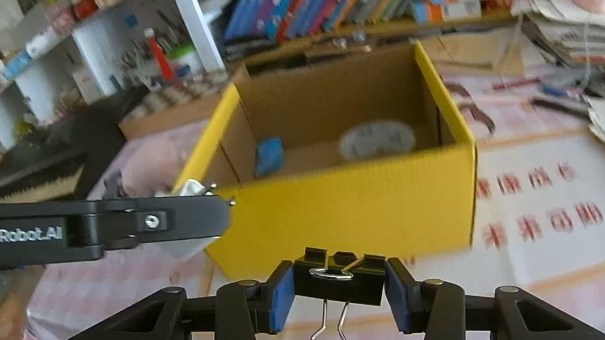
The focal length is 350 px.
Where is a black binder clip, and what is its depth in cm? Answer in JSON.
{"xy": [339, 279], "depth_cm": 12.5}
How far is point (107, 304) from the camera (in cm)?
33.6
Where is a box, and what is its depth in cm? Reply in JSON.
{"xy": [354, 207], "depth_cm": 25.5}
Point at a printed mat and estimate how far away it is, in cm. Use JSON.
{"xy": [539, 221], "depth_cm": 29.5}
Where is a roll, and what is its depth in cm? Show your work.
Pixel: (377, 140)
Edge pixels: (339, 145), (414, 133)
Size in pixels = √((414 − 339)² + (145 − 133)²) = 76 px
Physical size ≈ 8.4 cm
Depth = focal length × physical size ÷ size in pixels = 350 × 8.4 ÷ 76 = 38.7 cm
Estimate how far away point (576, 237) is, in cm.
26.9
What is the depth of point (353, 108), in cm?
43.3
